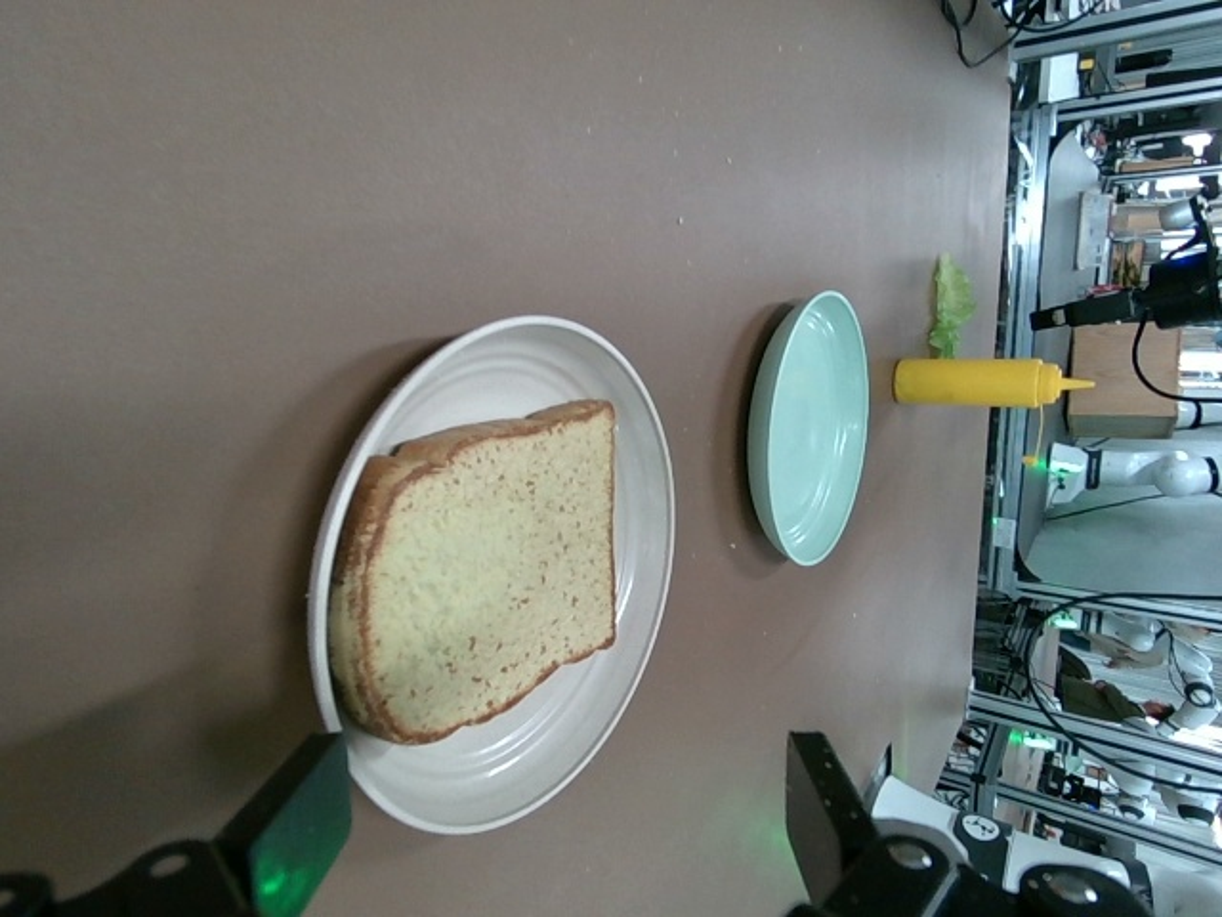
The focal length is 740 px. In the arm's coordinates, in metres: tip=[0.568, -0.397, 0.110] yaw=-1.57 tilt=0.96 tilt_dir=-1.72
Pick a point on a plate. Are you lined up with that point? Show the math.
Plate: pixel (472, 782)
Where the gripper would land if lowered straight down: (301, 635)
Offset right in the picture ≈ 0.067 m
Offset up in the picture ≈ -0.091 m
Picture right, in the arm's axes = (cos(yaw), sin(yaw)) = (cos(-1.57), sin(-1.57)) = (0.001, -1.000)
Picture up, in the arm's axes = (-sin(yaw), cos(yaw)) = (1.000, 0.001)
Move = offset right × picture right + offset up × picture up = 0.067 × (0.001, -1.000) + (-0.091) × (1.000, 0.001) = (-0.091, -0.067) m
Goal = tip + move = (0.568, -0.397) + (-0.091, -0.067) = (0.477, -0.464) m
Distance to move = √((-0.091)² + (-0.067)²) = 0.113 m
Lined up (within 0.02 m)? 0.113 ≥ 0.02, so no
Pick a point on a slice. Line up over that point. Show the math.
Slice: pixel (472, 587)
Where the gripper would land if lowered straight down: (301, 635)
Offset right in the picture ≈ 0.059 m
Offset up in the picture ≈ -0.002 m
Picture right, in the arm's axes = (cos(yaw), sin(yaw)) = (cos(-1.57), sin(-1.57)) = (0.001, -1.000)
Picture up, in the arm's axes = (-sin(yaw), cos(yaw)) = (1.000, 0.001)
Move = offset right × picture right + offset up × picture up = 0.059 × (0.001, -1.000) + (-0.002) × (1.000, 0.001) = (-0.002, -0.059) m
Goal = tip + move = (0.568, -0.397) + (-0.002, -0.059) = (0.566, -0.456) m
Distance to move = √((-0.002)² + (-0.059)²) = 0.059 m
Lined up before the move (within 0.02 m)? 0.059 ≥ 0.02, so no
